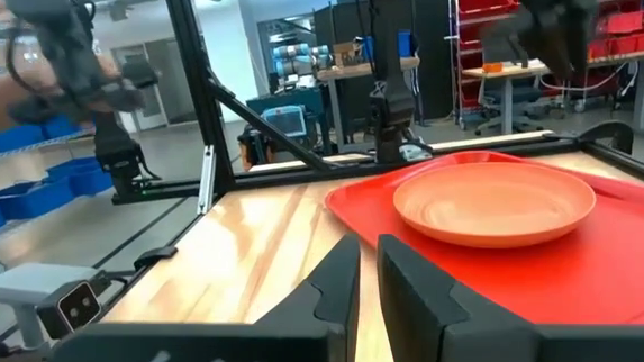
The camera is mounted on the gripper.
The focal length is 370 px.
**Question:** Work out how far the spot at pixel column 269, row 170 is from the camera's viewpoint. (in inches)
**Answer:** 32.4 in

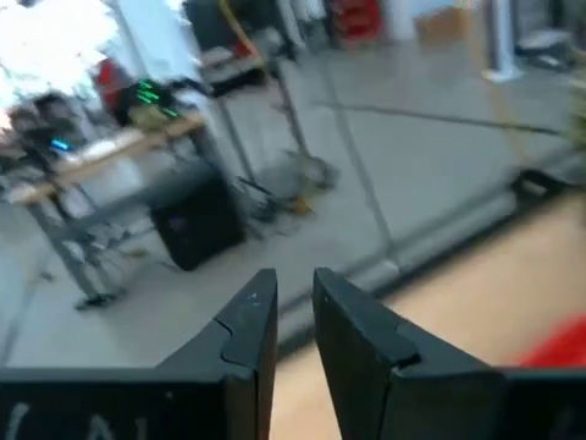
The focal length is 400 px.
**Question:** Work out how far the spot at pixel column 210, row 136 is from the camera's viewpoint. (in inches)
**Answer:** 107.6 in

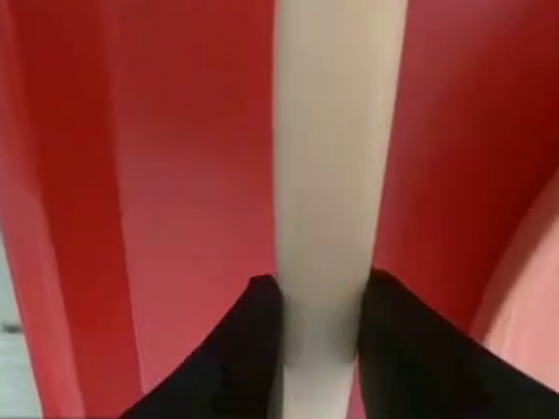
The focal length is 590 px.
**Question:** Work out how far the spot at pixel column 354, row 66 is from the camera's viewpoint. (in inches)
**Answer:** 3.1 in

